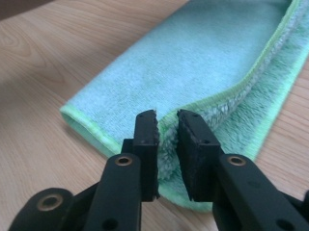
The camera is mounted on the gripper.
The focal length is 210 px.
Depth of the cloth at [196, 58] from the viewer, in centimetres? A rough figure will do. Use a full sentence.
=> Relative to the camera, the cloth at [196, 58] sits at a depth of 17 cm.
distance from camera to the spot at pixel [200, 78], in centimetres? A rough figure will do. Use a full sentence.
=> The depth of the spot at pixel [200, 78] is 16 cm.
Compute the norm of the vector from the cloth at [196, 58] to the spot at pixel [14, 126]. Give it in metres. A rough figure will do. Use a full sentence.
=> The vector from the cloth at [196, 58] to the spot at pixel [14, 126] has a length of 0.16 m.
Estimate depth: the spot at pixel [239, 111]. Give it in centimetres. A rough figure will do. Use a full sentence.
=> From the lens, the spot at pixel [239, 111] is about 13 cm away.
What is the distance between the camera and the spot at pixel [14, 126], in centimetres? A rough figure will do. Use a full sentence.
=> From the viewpoint of this photo, the spot at pixel [14, 126] is 16 cm away.
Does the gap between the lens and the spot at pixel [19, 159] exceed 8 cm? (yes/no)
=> yes
